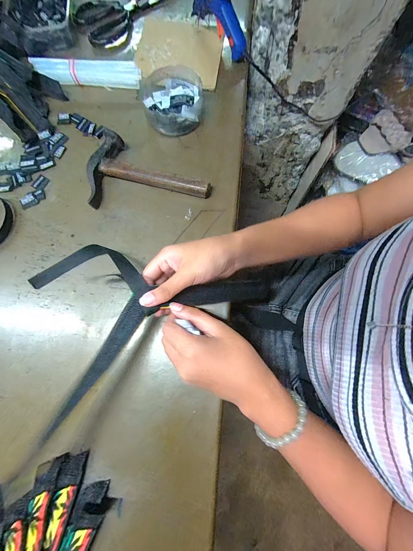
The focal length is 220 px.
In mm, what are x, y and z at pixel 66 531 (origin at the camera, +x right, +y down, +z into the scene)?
(-149, 272, 232)

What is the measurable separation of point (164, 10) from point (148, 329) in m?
0.631

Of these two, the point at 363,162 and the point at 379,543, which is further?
the point at 363,162

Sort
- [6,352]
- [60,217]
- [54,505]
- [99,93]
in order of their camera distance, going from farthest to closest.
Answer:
1. [99,93]
2. [60,217]
3. [6,352]
4. [54,505]

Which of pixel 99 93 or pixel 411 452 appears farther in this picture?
pixel 99 93

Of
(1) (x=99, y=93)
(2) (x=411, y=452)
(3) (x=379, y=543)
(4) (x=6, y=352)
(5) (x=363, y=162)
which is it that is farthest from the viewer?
(5) (x=363, y=162)

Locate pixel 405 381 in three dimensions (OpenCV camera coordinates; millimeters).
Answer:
(146, 78, 160)

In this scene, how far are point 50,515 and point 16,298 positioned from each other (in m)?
0.256

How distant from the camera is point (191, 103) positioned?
359 mm

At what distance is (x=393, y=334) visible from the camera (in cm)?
17.7

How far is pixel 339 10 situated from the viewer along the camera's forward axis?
1.034 feet

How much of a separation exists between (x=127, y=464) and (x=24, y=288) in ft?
0.870

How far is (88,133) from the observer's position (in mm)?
370

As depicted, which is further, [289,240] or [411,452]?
[289,240]

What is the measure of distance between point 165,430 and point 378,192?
38.2 centimetres

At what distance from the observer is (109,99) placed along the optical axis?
39.3 centimetres

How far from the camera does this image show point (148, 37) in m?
0.403

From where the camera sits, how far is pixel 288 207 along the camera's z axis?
0.793m

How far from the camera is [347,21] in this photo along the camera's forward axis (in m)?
0.323

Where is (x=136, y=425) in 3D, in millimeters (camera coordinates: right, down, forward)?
(-84, 180, 261)

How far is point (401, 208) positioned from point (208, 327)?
0.815 ft

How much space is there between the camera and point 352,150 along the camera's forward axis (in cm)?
57.2

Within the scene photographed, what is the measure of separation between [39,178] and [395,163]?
2.631 ft
